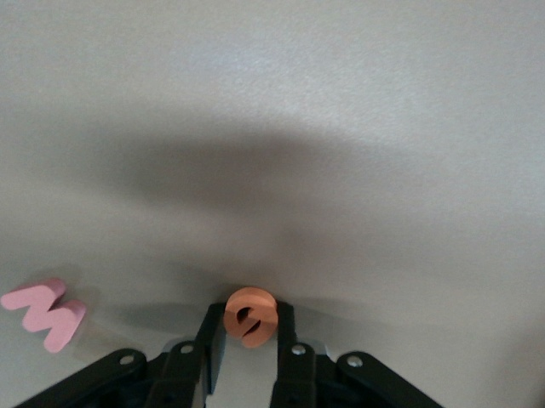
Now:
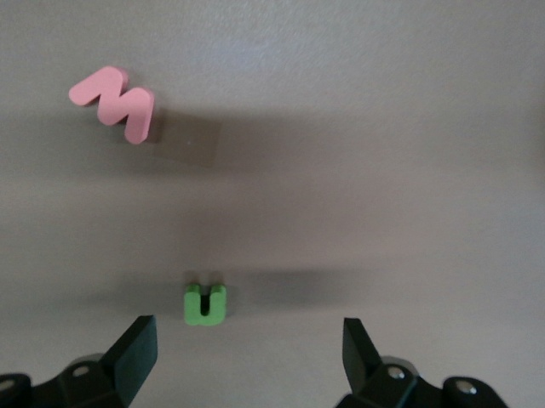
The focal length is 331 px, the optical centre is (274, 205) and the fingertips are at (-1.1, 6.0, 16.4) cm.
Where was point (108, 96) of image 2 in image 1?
[37, 309]
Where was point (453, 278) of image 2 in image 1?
out of view
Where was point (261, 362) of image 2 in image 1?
out of view
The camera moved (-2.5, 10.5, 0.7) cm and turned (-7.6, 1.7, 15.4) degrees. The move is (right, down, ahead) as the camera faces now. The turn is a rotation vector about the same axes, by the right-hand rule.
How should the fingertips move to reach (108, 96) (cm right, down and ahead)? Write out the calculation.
Same point in image 1: (37, 309)
Lens distortion: small
Corrected for the turn = (37, 309) rotated by (7.6, -1.7, -15.4) degrees = (63, 323)
Disparity in y = 323 - 96 = 227 px
Pixels from centre = 323 - 205 = 118 px
Depth = (focal length * move down - pixels from centre * move ahead) / disparity = (331 * 10.5 - 118 * 0.7) / 227 = (3475.5 - 82.6) / 227 = 3392.9 / 227 = 14.9 cm
Right of the camera = (x - centre x) * depth / focal length = (108 - 274) * 14.9 / 331 = -7.5 cm
Down from the camera = (y - centre y) * depth / focal length = (96 - 205) * 14.9 / 331 = -4.9 cm
From the fingertips = (right, down, depth) - fingertips = (-7.5, -4.9, 14.9) - (-1.1, 6.0, 16.4) = (-6.4, -10.9, -1.5) cm
Between the fingers? no
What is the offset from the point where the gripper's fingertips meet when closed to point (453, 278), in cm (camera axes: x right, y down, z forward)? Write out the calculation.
Same point in image 1: out of view, so can't triangulate
Estimated depth ~ 20.8 cm
Right of the camera ~ 11.4 cm
Down from the camera ~ 4.7 cm
From the fingertips = (right, down, depth) - fingertips = (11.4, 4.7, 20.8) - (-1.1, 6.0, 16.4) = (12.5, -1.3, 4.4) cm
Between the fingers? no
